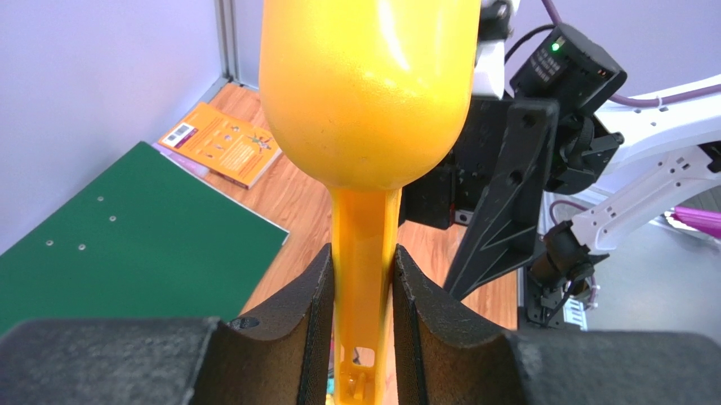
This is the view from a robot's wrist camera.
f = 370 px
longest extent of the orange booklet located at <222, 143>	20 centimetres.
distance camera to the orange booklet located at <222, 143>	71 centimetres.
